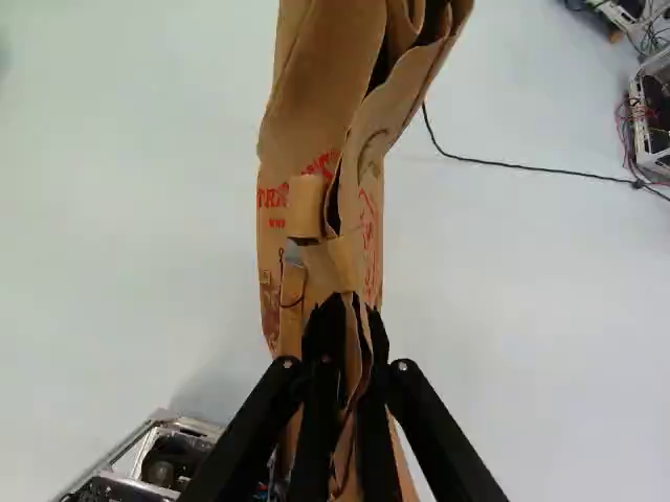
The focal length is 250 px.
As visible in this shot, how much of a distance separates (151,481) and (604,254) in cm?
177.9

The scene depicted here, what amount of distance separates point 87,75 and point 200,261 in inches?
28.18

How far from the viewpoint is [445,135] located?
39.56 inches

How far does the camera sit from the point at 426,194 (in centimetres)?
95.1

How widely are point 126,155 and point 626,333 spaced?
80.17 inches

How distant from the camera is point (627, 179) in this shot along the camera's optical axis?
1.196 m

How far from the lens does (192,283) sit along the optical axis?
763mm

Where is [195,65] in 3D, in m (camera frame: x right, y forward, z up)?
(-0.509, 0.851, 0.675)

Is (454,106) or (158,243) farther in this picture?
(454,106)

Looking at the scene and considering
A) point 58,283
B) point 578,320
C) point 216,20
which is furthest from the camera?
point 578,320

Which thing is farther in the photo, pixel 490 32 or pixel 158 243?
pixel 490 32

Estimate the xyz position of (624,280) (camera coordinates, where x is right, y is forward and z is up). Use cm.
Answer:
(127.2, 108.8, -9.2)

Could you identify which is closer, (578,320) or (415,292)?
(415,292)

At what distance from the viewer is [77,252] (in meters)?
0.708

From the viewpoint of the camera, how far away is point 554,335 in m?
0.967

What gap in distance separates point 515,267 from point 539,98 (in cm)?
83.7

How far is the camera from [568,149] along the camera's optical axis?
113.7cm

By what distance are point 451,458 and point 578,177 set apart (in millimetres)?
1540

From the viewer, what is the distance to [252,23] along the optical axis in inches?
35.93

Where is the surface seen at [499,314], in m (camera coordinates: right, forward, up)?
(0.591, 0.935, -0.203)

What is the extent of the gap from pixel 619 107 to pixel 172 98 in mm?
2119

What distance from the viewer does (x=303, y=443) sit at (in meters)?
0.090

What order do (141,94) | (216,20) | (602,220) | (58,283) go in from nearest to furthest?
(58,283) < (141,94) < (216,20) < (602,220)
